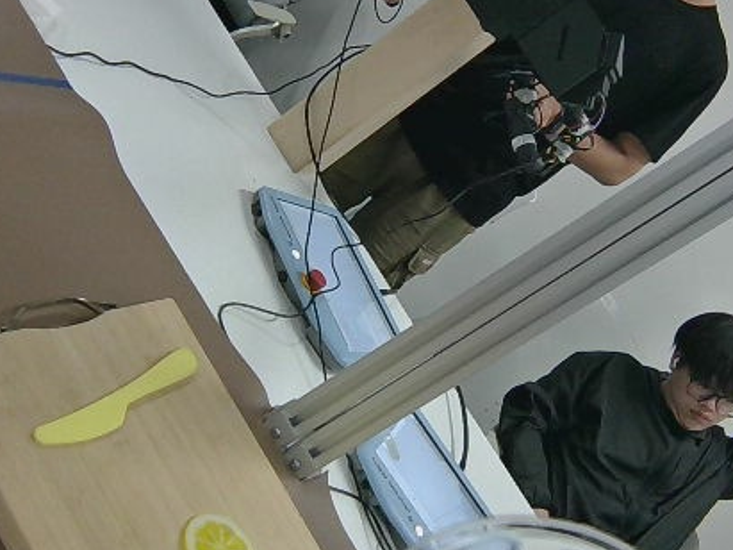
Question: Does the spot at (362, 468) sit beyond the 2000 mm mark from the camera?
Answer: no

Question: For the spot at (423, 81) and the spot at (553, 395), whose distance to the camera is larger? Answer in a sentence.
Answer: The spot at (553, 395), it's more distant.

Question: Verify: the spot at (197, 404) has smaller depth from the camera than the spot at (154, 72).
Answer: yes

Question: In this picture, how far from the camera is the spot at (332, 316)? Answer in a sentence.
Answer: It's 1150 mm away.

